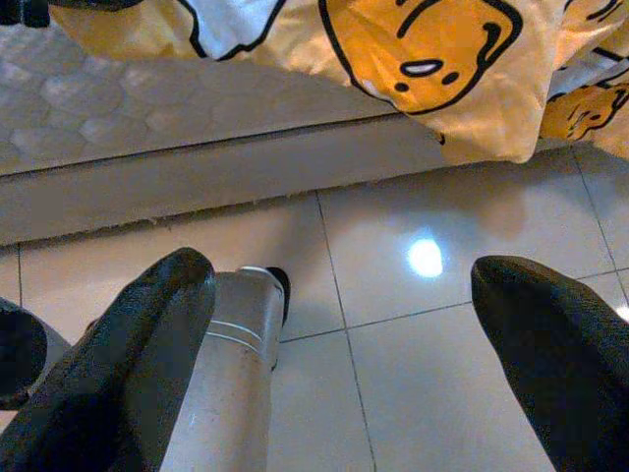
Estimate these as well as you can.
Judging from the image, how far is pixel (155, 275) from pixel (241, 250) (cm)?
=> ~62.3cm
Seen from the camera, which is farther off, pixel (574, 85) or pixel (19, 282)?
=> pixel (19, 282)
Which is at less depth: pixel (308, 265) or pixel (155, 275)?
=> pixel (155, 275)
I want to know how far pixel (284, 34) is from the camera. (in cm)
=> ~29.4cm
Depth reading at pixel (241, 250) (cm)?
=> ~69.6cm
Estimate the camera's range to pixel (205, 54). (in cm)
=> ~30.2cm
